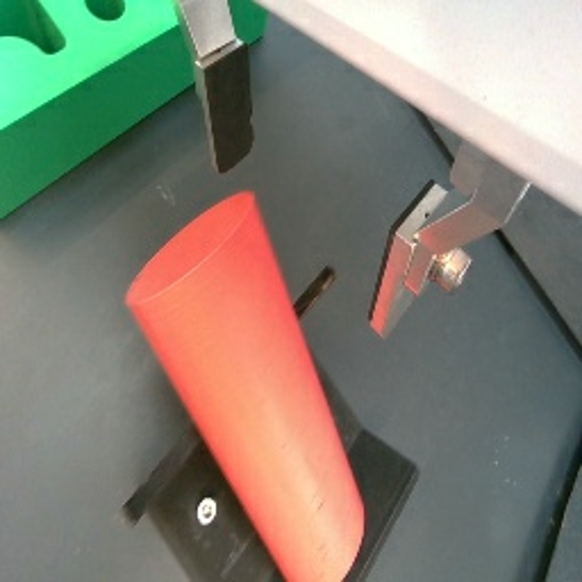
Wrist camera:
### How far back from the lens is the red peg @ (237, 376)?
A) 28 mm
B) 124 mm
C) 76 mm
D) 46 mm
B

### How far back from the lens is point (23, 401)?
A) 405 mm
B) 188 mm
B

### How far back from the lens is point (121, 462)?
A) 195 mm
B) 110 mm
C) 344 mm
A

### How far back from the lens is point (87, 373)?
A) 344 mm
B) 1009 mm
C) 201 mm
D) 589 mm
C

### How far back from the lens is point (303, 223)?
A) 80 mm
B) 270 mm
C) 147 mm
B

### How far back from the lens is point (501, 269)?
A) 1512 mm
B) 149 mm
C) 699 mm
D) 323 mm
D

